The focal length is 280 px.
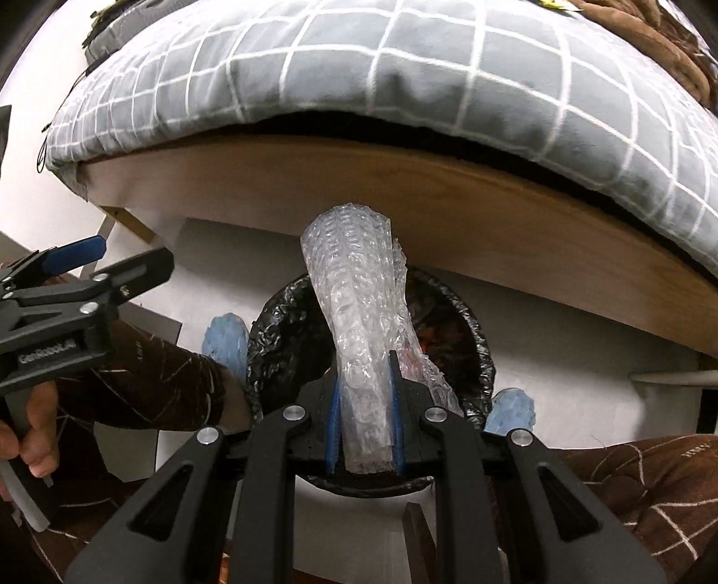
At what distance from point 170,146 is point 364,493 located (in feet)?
1.417

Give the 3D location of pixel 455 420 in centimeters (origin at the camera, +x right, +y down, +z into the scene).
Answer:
(2.8, 3.7, 7.2)

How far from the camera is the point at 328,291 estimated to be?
137 mm

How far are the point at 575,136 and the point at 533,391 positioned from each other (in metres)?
0.554

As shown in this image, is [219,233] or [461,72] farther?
[219,233]

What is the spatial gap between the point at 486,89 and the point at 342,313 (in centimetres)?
13.0

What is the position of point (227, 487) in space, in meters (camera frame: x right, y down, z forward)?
(-0.036, 0.052, 0.056)

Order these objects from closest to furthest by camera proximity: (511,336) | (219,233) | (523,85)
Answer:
(523,85)
(511,336)
(219,233)

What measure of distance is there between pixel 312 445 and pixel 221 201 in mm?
341

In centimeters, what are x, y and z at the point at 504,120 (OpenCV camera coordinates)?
(7.2, -8.6, 10.7)

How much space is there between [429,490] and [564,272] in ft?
1.604

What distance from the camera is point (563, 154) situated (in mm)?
107

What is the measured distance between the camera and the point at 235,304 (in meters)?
0.619

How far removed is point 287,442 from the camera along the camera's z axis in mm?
65

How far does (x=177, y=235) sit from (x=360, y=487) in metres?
0.816

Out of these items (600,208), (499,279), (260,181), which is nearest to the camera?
(600,208)

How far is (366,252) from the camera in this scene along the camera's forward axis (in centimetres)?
14.3

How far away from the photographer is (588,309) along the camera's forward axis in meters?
0.281

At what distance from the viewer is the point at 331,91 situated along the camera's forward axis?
11.8 centimetres

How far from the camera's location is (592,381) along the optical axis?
0.468m

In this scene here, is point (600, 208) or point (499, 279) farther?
point (499, 279)

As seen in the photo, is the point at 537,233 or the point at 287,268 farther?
the point at 287,268

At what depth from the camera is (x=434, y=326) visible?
0.371 metres
